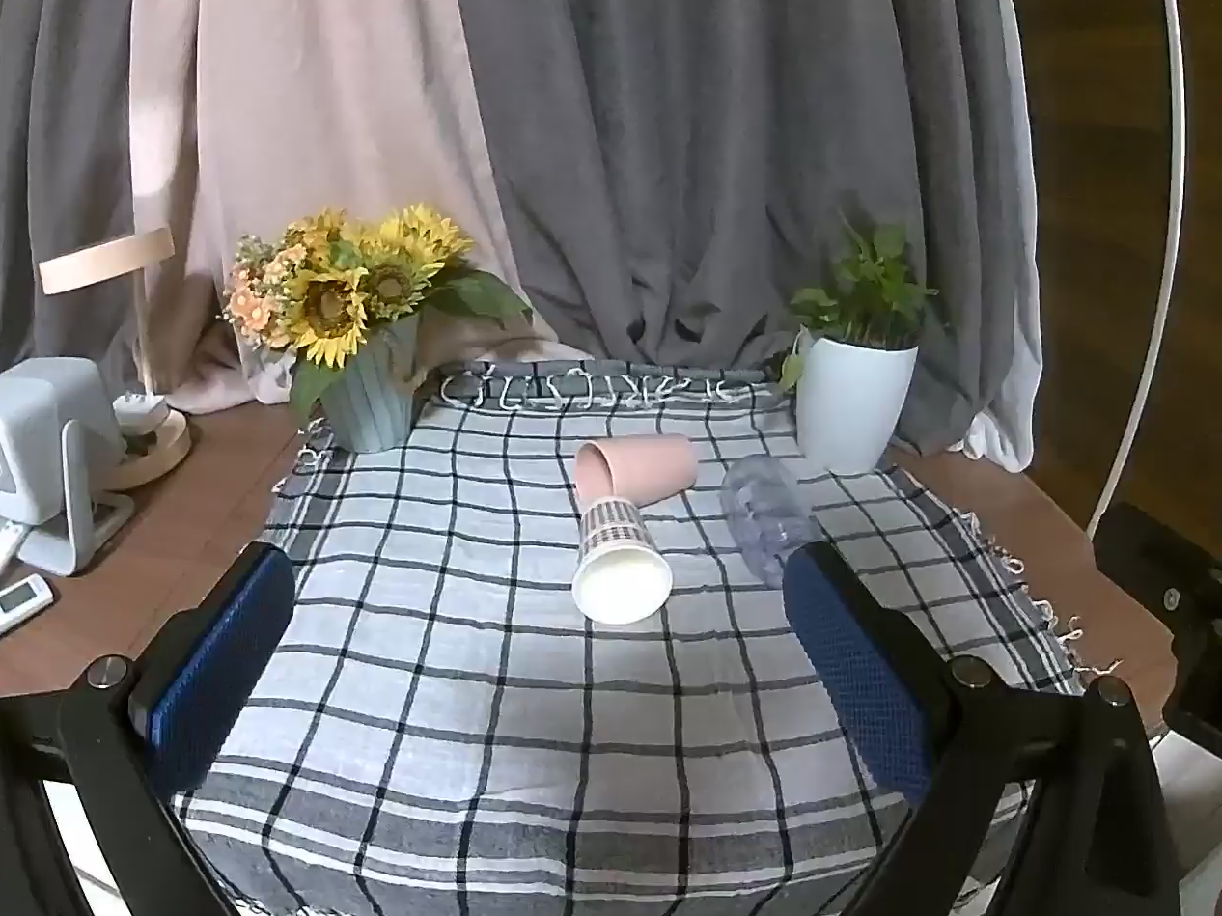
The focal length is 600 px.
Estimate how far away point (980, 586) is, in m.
0.404
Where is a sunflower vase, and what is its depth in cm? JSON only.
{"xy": [372, 391], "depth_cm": 63.8}
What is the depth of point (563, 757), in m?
0.313
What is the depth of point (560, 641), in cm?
41.0
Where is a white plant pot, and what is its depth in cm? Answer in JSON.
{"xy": [853, 405], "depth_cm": 57.0}
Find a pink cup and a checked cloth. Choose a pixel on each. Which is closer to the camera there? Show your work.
Pink cup: at (636, 465), depth: about 54.0 cm
Checked cloth: at (449, 690), depth: about 36.4 cm
Depths: 36.4 < 54.0
Closer to the camera: checked cloth
